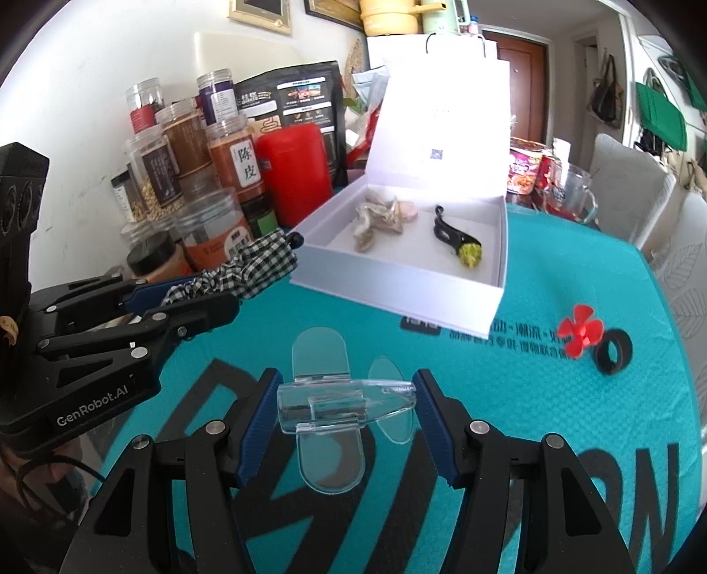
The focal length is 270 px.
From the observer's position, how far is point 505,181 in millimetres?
312

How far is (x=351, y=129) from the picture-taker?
457mm

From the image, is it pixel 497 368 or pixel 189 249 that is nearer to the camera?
pixel 497 368

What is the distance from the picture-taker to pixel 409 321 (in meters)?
0.251

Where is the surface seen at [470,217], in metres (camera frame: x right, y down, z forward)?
(0.185, -0.126, 0.363)

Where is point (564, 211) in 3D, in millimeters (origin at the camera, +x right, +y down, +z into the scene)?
(384, -160, 348)

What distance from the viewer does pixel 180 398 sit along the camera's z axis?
0.210 metres

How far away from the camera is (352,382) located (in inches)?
4.32

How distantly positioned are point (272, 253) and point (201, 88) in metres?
0.371

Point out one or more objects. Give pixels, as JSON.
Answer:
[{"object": "clear plastic toy aeroplane", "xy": [345, 404]}]

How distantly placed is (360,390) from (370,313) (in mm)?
159

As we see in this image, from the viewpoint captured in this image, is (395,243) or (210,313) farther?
(395,243)

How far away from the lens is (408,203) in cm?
39.4

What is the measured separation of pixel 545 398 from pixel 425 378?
0.509ft

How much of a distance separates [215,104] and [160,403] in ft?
1.331

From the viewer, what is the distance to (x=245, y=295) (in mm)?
152

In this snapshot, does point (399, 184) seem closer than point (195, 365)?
No

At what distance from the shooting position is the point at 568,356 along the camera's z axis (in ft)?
0.631
